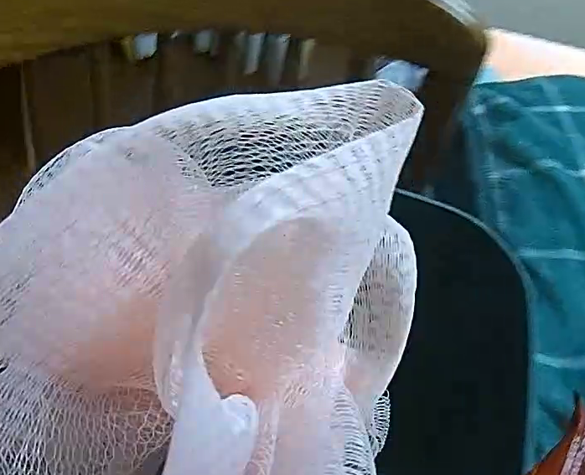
<question>Could you estimate how far pixel (157, 243) is from the camera?
(A) 18.3 cm
(B) 11.8 cm</question>
<answer>(B) 11.8 cm</answer>
<question>From this vantage point, how far off is pixel (107, 209)?
(A) 6.9 cm
(B) 11.7 cm
(C) 4.1 cm
(D) 2.4 cm</question>
<answer>(B) 11.7 cm</answer>
<question>How far is pixel (263, 257) from where the picture was taken?
(A) 3.0 cm
(B) 4.6 cm
(C) 10.8 cm
(D) 7.1 cm</question>
<answer>(C) 10.8 cm</answer>
